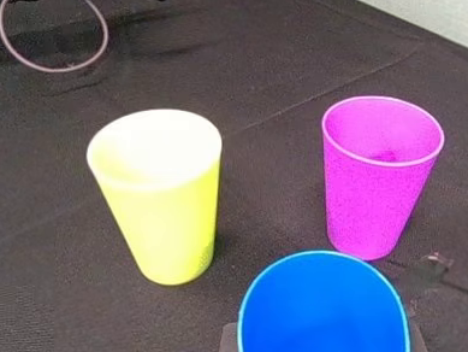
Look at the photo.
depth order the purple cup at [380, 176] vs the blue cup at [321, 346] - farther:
The purple cup.
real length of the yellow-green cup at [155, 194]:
3.7 inches.
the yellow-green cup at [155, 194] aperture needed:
2.2 inches.
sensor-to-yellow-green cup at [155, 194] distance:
8.2 inches.
